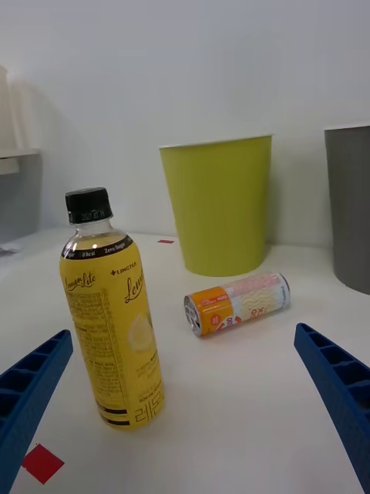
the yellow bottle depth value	22.5 centimeters
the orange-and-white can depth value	37.2 centimeters
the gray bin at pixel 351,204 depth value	39.9 centimeters
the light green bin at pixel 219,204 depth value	48.9 centimeters
